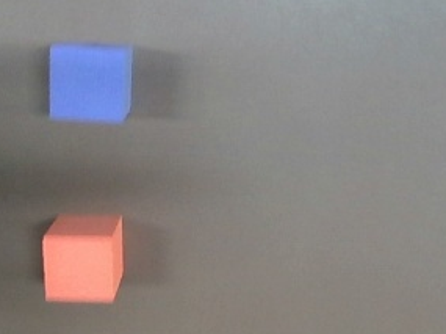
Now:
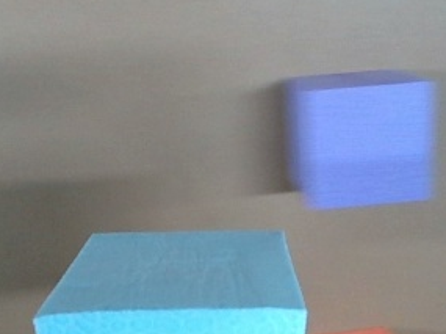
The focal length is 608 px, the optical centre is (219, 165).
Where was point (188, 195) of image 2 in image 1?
[1, 104]
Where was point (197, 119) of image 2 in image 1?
[10, 56]
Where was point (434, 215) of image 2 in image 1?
[159, 142]
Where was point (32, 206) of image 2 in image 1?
out of view
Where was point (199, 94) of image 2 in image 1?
[13, 40]
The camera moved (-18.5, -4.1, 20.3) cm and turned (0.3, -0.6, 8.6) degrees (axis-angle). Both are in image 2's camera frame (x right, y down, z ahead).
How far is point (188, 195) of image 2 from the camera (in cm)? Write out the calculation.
In image 1: (1, 104)
Lens distortion: small
Without the rotation = (1, 104) rotated by (-0.3, 0.6, -8.6) degrees = (2, 140)
Parallax in x = 2 - 188 = -186 px
Pixels from centre = 2 - 219 = -217 px
Depth = (focal length · move right - pixels from centre · move ahead) / parallax = (608 · (-18.5) - (-217) · 20.3) / (-186) = (-11248 - (-4405.1)) / (-186) = -6842.9 / (-186) = 36.8 cm
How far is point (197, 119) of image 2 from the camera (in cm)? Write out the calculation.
In image 1: (10, 56)
Lens distortion: small
Without the rotation = (10, 56) rotated by (-0.3, 0.6, -8.6) degrees = (4, 92)
Parallax in x = 4 - 197 = -193 px
Pixels from centre = 4 - 219 = -215 px
Depth = (focal length · move right - pixels from centre · move ahead) / parallax = (608 · (-18.5) - (-215) · 20.3) / (-193) = (-11248 - (-4364.5)) / (-193) = -6883.5 / (-193) = 35.7 cm
